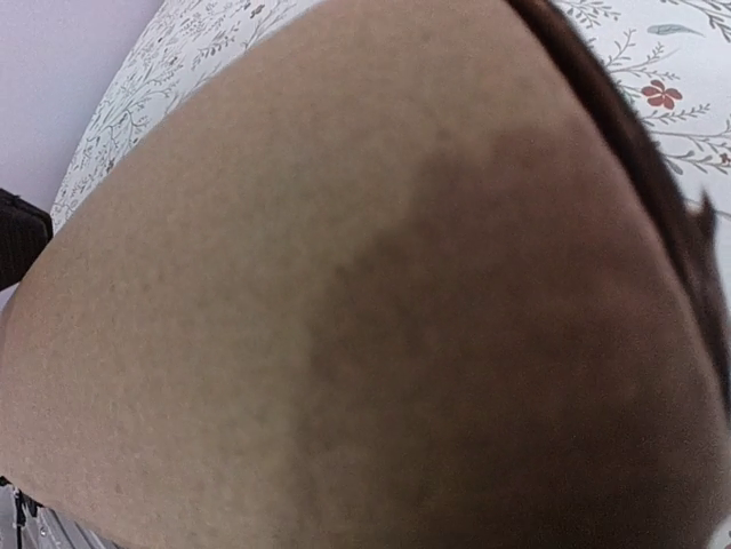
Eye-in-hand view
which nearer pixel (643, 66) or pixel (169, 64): pixel (643, 66)
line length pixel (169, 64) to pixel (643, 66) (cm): 41.4
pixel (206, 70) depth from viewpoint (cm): 27.1
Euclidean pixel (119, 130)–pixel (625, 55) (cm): 44.5
